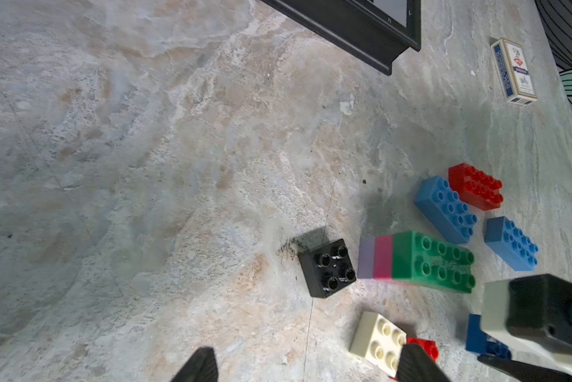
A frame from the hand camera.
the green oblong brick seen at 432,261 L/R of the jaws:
Right.
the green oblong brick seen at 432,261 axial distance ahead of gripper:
0.102 m.
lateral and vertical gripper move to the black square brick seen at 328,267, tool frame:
Right: 0.016 m / down: 0.050 m.
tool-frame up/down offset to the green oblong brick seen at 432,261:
Down: 0.046 m.
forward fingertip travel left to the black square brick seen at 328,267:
0.100 m.
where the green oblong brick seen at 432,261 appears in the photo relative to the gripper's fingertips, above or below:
Above.
